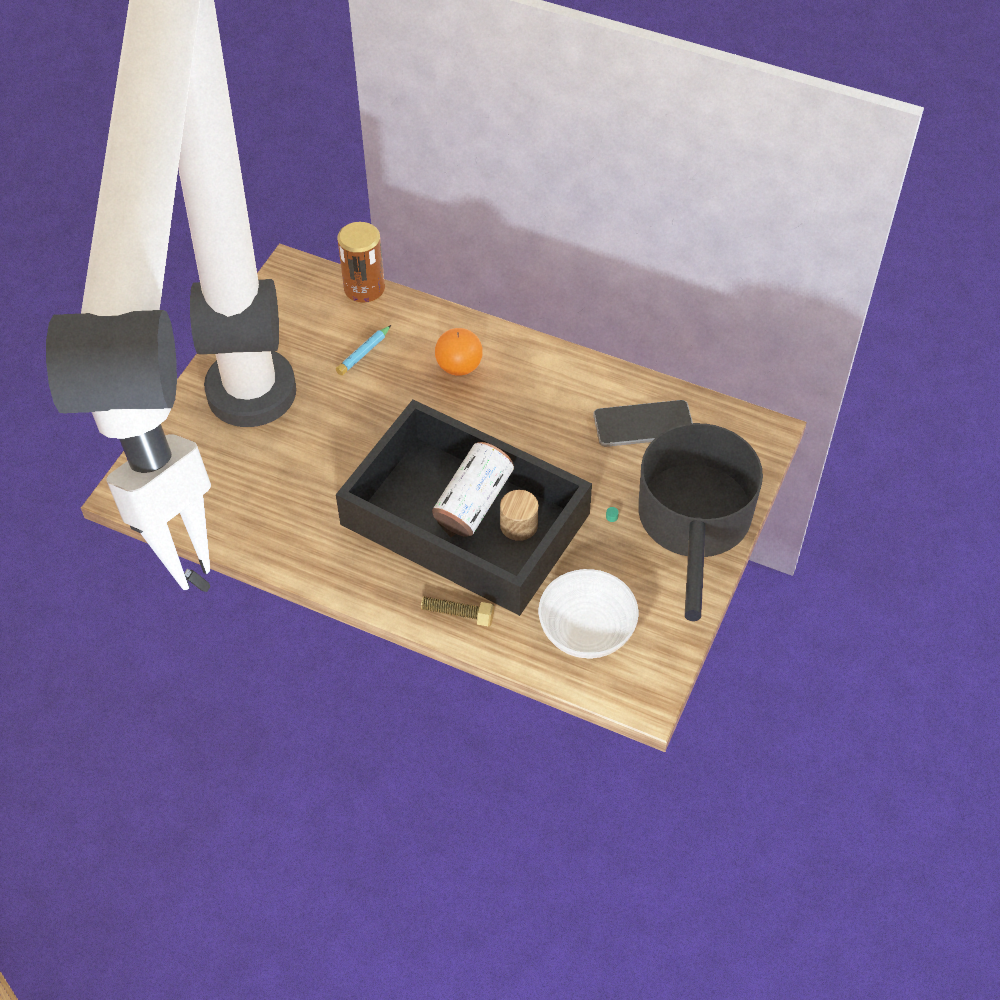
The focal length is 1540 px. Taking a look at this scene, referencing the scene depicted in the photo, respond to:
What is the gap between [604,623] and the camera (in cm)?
211.2

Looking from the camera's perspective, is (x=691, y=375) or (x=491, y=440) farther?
(x=691, y=375)

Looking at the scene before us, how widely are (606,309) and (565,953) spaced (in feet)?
3.80

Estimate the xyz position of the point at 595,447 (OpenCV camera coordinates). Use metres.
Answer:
(0.142, -0.078, 2.293)

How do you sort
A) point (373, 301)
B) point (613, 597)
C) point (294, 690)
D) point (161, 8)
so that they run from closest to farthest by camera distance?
point (161, 8), point (613, 597), point (373, 301), point (294, 690)

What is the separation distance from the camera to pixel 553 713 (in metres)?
3.01

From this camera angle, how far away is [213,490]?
88.63 inches

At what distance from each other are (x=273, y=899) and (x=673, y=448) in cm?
118.2

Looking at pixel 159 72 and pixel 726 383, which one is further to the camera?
pixel 726 383

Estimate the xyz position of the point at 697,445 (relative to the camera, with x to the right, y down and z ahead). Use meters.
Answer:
(0.287, -0.079, 2.233)

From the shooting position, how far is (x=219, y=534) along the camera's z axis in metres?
2.21

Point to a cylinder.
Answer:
[519, 515]

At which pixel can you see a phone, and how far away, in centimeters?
(639, 421), 231.1 centimeters

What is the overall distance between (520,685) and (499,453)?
1.065 ft

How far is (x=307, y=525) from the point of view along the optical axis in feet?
7.26

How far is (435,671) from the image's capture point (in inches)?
120.62

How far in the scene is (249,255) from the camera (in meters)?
2.12

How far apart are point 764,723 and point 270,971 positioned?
1.04 metres

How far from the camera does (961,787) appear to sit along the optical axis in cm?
291.2
